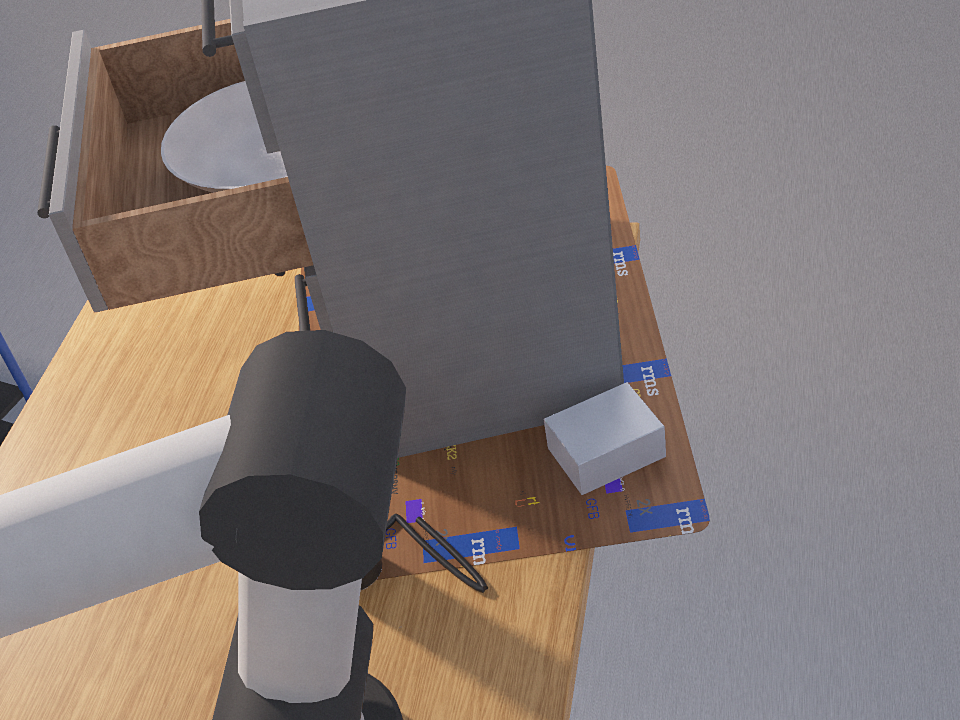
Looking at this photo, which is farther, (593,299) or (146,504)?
(593,299)

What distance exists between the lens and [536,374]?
120.3 centimetres

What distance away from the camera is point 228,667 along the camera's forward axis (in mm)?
932

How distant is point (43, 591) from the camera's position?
730mm

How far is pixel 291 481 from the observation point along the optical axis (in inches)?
27.10

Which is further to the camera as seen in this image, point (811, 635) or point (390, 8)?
point (811, 635)

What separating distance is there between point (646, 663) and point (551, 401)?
0.933 m

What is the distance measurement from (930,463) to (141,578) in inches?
70.73

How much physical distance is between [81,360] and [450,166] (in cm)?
59.5

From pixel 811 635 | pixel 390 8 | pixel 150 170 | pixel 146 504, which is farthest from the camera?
pixel 811 635

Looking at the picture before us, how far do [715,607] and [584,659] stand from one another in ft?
0.767

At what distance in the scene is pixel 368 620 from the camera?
3.191 feet

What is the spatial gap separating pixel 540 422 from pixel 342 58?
444 millimetres

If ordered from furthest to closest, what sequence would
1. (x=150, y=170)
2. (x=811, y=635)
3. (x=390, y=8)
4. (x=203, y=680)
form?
1. (x=811, y=635)
2. (x=150, y=170)
3. (x=203, y=680)
4. (x=390, y=8)

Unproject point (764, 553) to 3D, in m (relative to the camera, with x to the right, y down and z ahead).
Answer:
(0.481, 0.327, 2.150)

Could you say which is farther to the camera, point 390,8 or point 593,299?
point 593,299

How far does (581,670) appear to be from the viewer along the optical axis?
2.035 m

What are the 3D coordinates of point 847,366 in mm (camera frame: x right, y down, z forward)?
(703, 12, 2435)

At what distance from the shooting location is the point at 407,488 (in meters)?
1.216

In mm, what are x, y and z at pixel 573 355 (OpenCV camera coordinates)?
(88, -4, 1195)

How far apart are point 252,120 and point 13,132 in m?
2.524

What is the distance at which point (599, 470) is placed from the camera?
45.99 inches

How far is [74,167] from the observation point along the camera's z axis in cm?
107.5
